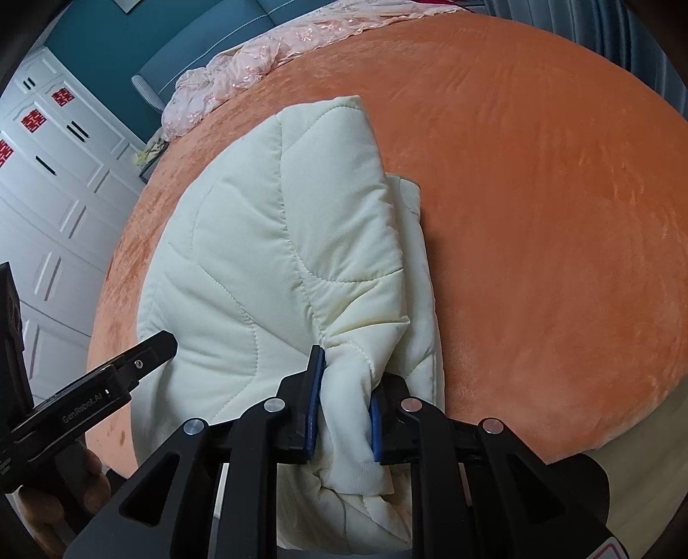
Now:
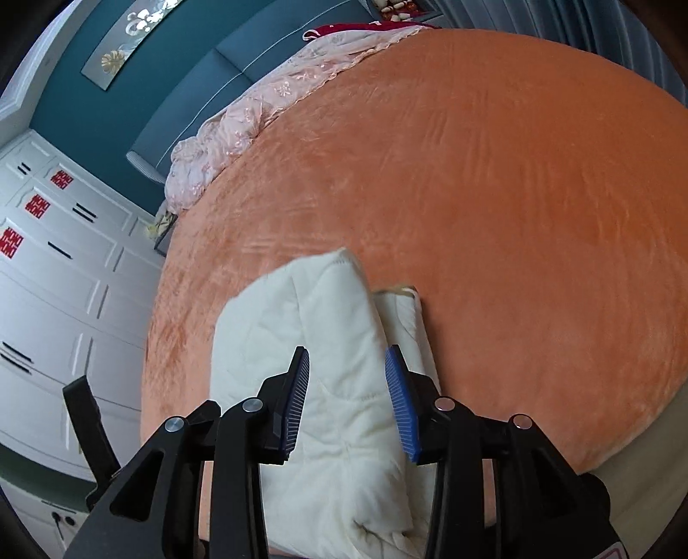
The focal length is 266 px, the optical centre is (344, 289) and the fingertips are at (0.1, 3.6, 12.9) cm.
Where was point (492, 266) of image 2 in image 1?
[501, 194]
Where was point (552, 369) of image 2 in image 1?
[564, 308]
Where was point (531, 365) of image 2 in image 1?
[541, 299]
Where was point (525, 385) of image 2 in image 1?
[532, 321]
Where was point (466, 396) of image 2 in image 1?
[462, 321]
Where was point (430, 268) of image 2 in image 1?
[431, 183]
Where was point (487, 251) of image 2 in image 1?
[496, 179]
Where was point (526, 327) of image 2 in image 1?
[536, 260]
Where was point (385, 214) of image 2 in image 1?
[388, 134]
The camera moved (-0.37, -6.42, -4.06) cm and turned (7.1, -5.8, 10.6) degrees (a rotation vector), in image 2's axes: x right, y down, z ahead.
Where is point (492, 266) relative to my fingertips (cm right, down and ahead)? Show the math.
In image 1: (501, 194)
Lens distortion: too large to triangulate
Depth by eye ≈ 22.6 cm
Right of the camera ≈ 14.3 cm
Down from the camera ≈ -2.1 cm
Offset = (right, down, depth) − fingertips = (14.3, -2.1, 22.6) − (0.1, 3.6, 12.9) = (14.2, -5.7, 9.7) cm
Between the fingers? no
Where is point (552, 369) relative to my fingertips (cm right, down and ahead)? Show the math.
In image 1: (564, 308)
Lens distortion: too large to triangulate
Depth by eye ≈ 15.6 cm
Right of the camera ≈ 16.7 cm
Down from the camera ≈ 6.4 cm
Offset = (right, down, depth) − fingertips = (16.7, 6.4, 15.6) − (0.1, 3.6, 12.9) = (16.6, 2.8, 2.7) cm
Between the fingers? no
